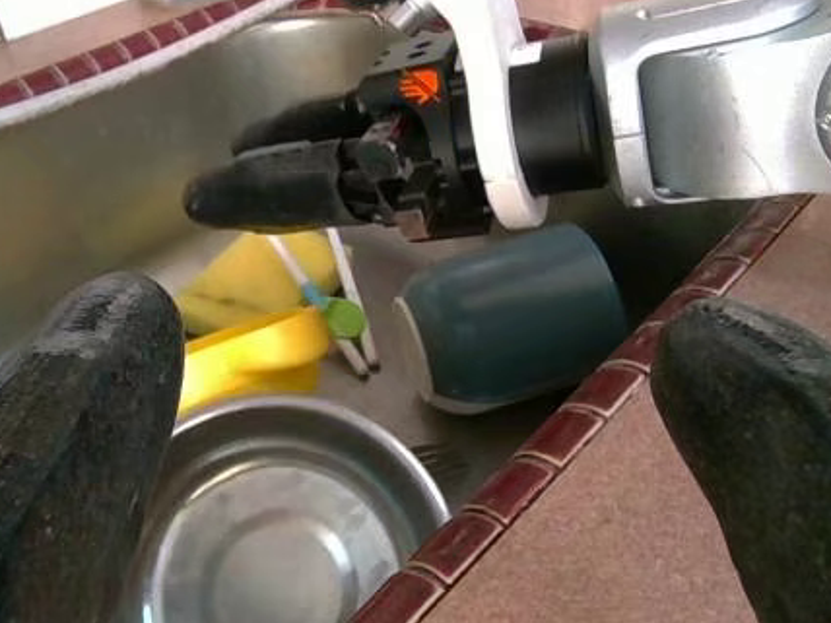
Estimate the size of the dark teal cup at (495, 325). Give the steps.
True size ≈ 9.5 cm
Edges: (420, 349), (616, 287)
Apparent size = sqrt((616 - 420)^2 + (349 - 287)^2) = 206 px
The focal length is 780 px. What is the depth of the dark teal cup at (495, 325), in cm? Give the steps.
Depth = focal length * true size / apparent size = 780 * 9.5 / 206 = 36.0 cm
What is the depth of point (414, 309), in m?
0.375
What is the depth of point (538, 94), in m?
0.224
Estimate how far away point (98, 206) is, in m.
0.431
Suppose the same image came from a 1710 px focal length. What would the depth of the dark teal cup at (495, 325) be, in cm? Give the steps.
Depth = focal length * true size / apparent size = 1710 * 9.5 / 206 = 78.9 cm
